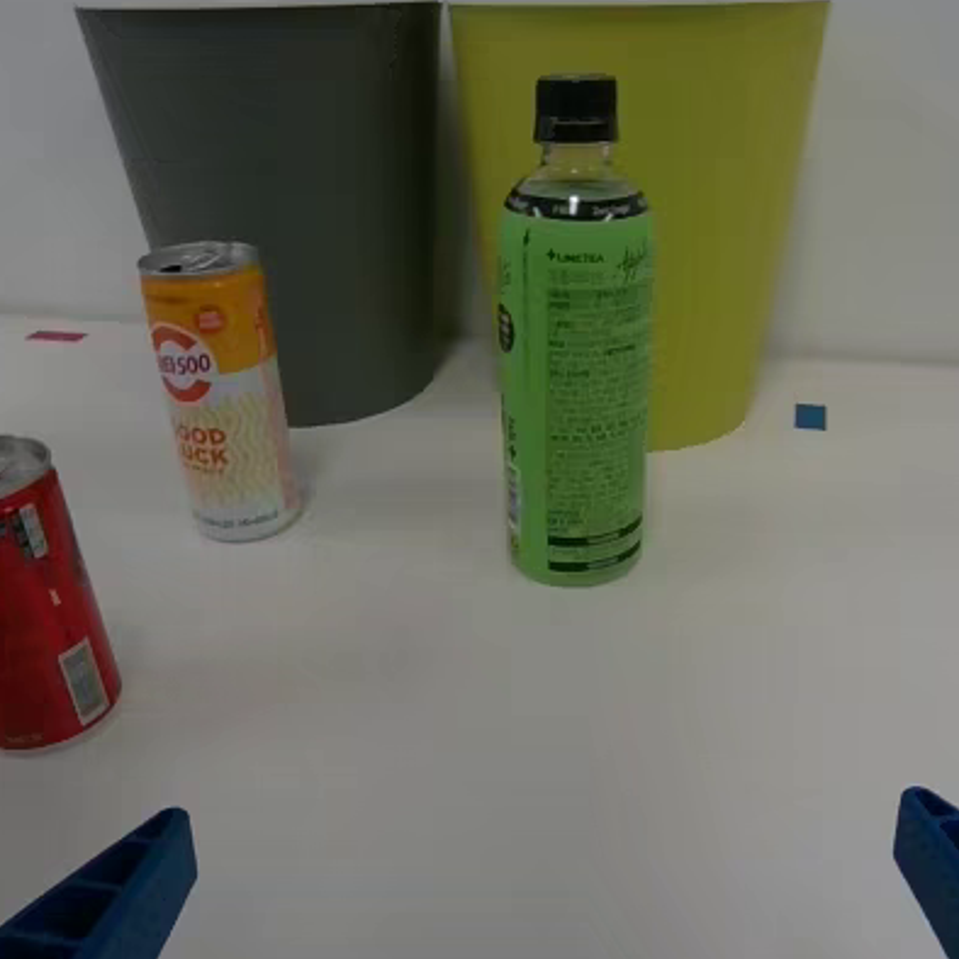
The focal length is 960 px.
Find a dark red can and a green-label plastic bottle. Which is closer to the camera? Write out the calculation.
Dark red can: pixel (32, 592), depth ≈ 31.5 cm
Green-label plastic bottle: pixel (573, 344), depth ≈ 37.0 cm
Depths: 31.5 < 37.0
Answer: dark red can
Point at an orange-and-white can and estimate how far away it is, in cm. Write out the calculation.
Position in the image: (217, 393)
Endpoints: (195, 245), (247, 542)
Size in pixels = √((247 - 195)² + (542 - 245)²) = 302 px
True size ≈ 14.0 cm
Distance from the camera = focal length · true size / size in pixels = 960 · 14.0 / 302 = 44.5 cm
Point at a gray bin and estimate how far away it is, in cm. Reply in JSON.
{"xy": [273, 195], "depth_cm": 50.2}
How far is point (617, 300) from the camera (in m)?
0.366
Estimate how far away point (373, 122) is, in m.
0.504
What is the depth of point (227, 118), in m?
0.475
